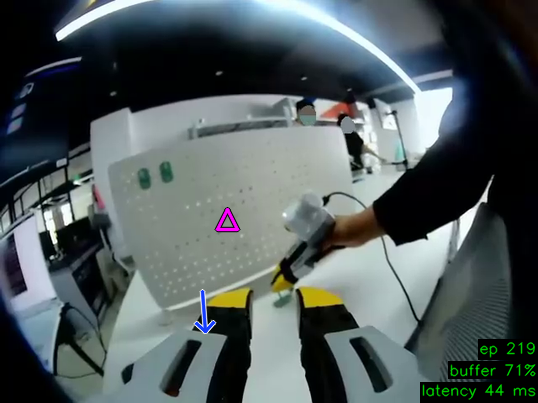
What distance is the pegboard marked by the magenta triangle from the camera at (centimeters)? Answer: 40
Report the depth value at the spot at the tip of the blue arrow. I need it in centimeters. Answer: 6
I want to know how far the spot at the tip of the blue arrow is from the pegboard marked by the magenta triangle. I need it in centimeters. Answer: 35
